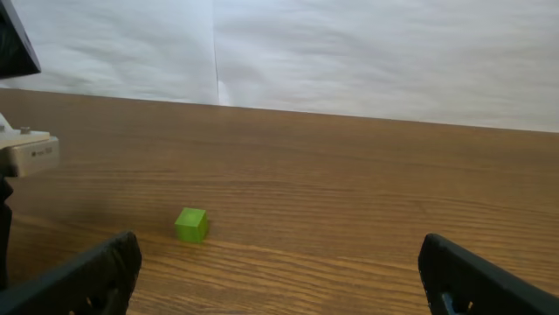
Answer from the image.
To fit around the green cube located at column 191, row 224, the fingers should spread 1.4 inches.
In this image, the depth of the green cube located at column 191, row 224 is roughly 11.9 inches.
